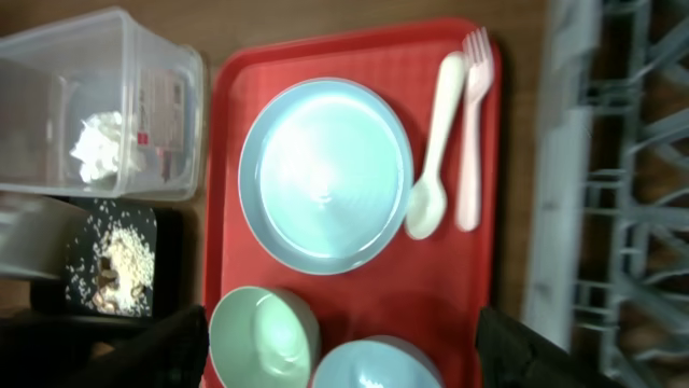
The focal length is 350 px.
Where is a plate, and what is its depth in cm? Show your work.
Pixel: (325, 174)
Edges: (326, 79), (326, 274)
Size in pixels = 274 - 79 = 195 px
Physical size ≈ 18.6 cm
Depth = focal length * physical size / size in pixels = 350 * 18.6 / 195 = 33.4 cm
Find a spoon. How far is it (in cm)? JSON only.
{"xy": [431, 152], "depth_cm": 29.6}
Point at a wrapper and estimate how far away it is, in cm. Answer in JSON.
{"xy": [97, 149], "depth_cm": 45.0}
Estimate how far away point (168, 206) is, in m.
0.444
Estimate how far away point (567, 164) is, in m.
0.183
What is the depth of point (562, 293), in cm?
19.0
